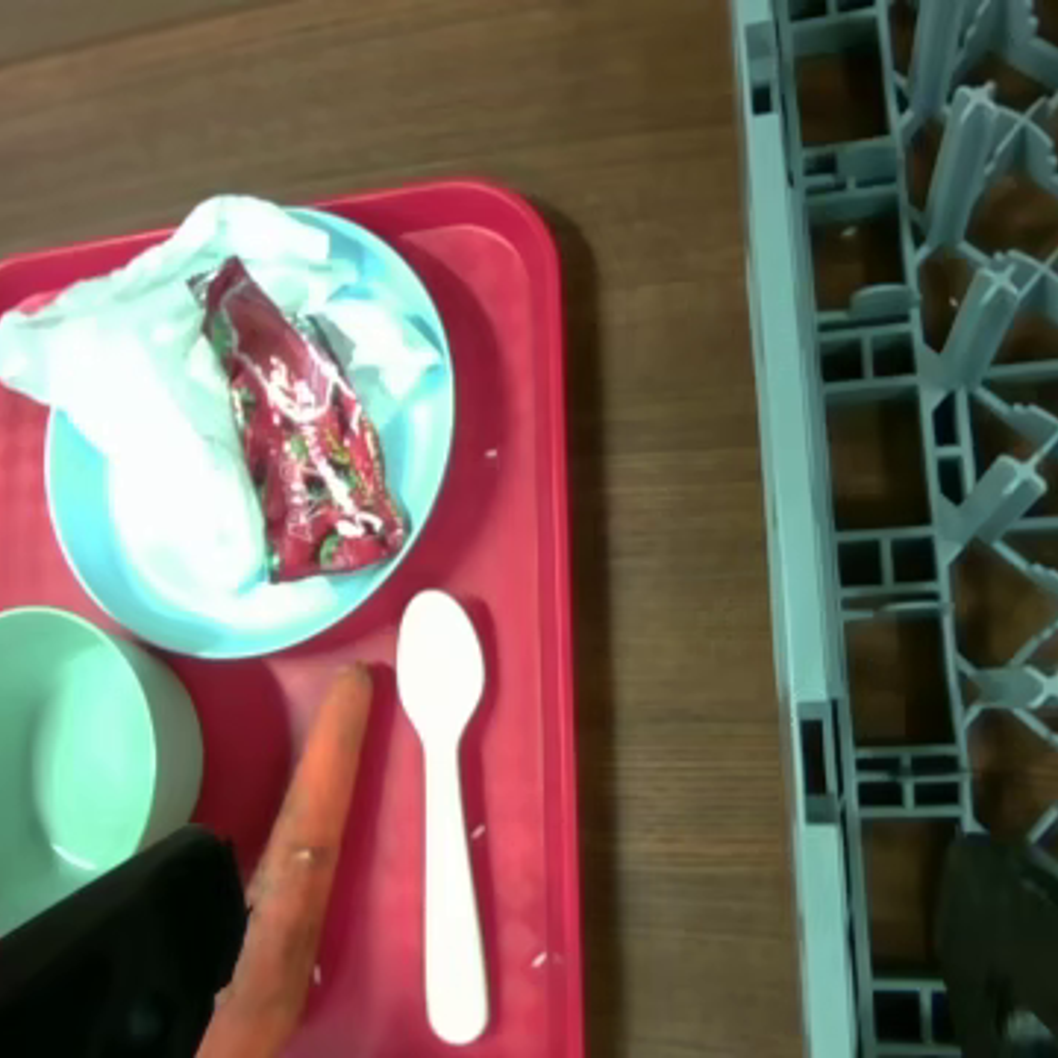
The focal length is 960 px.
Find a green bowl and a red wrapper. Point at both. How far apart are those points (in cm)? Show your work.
Green bowl: at (45, 762), depth ≈ 39.9 cm
Red wrapper: at (307, 430), depth ≈ 37.2 cm
Offset in the image plane ≈ 18.1 cm
Depth offset = 39.9 − 37.2 = 2.7 cm
Total distance = √(offset in the image plane² + depth offset²) = √(18.1² + 2.7²) = 18.3 cm
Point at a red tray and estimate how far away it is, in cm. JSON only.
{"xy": [462, 230], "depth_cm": 39.2}
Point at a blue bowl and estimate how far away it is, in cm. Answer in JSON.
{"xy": [260, 621], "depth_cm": 37.9}
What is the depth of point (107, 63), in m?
0.460
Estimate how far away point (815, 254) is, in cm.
34.8
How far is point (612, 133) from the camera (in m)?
0.387
